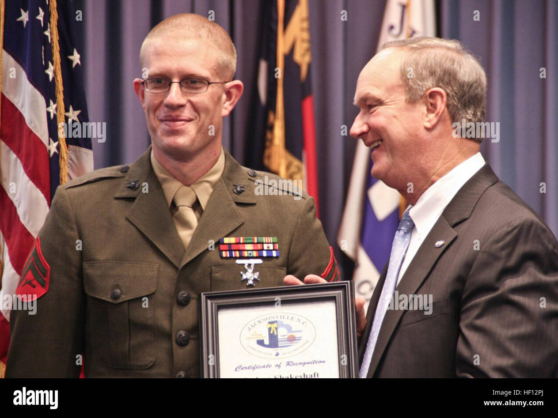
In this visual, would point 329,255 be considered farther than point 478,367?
Yes

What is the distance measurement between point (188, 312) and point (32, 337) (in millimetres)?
466

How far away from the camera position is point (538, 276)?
1531 mm

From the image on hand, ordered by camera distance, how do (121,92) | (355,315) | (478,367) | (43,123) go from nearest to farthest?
(478,367), (355,315), (43,123), (121,92)

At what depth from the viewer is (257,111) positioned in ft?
11.4

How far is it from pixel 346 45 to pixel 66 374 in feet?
8.11

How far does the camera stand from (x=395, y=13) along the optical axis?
362 cm

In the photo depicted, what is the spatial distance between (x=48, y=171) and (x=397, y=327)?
1.87 meters

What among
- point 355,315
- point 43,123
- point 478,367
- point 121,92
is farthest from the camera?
point 121,92

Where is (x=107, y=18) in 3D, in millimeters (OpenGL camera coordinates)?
(-935, 1038, -3489)

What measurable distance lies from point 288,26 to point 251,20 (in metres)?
0.21

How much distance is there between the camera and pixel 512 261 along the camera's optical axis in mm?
1559

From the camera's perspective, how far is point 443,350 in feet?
5.46

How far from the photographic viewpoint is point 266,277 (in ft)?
6.59

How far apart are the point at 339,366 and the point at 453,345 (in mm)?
333

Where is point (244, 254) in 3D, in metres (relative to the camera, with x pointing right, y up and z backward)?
(-0.11, -0.14, -2.01)

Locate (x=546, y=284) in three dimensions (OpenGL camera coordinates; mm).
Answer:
(640, -180, -1534)

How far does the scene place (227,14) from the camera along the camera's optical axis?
3.47 m

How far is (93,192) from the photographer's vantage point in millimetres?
2031

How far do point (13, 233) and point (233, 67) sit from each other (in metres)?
1.38

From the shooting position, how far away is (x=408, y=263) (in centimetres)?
192

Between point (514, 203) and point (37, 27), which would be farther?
point (37, 27)

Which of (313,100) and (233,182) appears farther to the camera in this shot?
(313,100)
